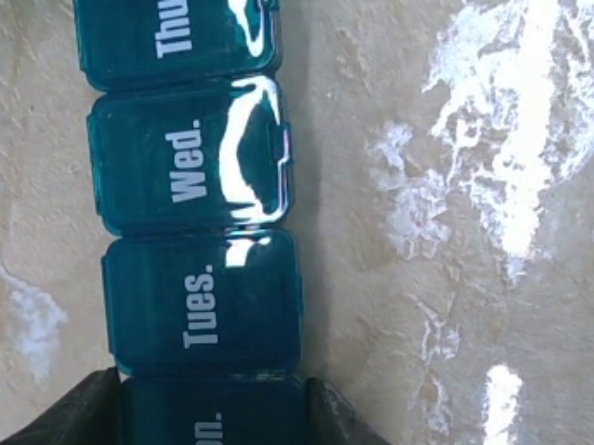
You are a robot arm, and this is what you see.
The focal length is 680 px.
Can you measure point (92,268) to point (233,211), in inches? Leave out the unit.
1.9
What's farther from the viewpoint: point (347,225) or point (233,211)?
point (347,225)
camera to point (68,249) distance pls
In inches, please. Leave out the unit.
6.2
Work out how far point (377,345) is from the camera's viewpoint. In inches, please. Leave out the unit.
6.0
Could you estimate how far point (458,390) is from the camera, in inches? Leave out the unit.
5.9
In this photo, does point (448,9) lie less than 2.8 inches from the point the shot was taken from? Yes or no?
No
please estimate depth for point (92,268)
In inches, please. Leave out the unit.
6.2
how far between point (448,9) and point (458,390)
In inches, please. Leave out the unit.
3.2
